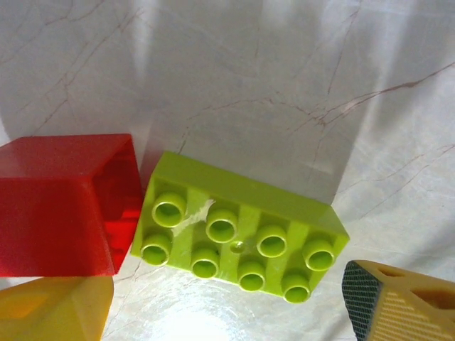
Prompt: What is the current distance between the fingertips and the red lego at pixel 64,206?
[a] 2.8 cm
[b] 7.7 cm
[c] 5.5 cm
[d] 3.9 cm
Response: [c]

Prompt: how to center the jaws on the lime lego at pixel 239,238? left or right, up or down, how much
Response: Right by 0.3 cm and up by 1.5 cm

Prompt: Looking at this photo, what's the depth of the lime lego at pixel 239,238?
[a] 17.3 cm
[b] 8.8 cm
[c] 33.8 cm
Response: [b]

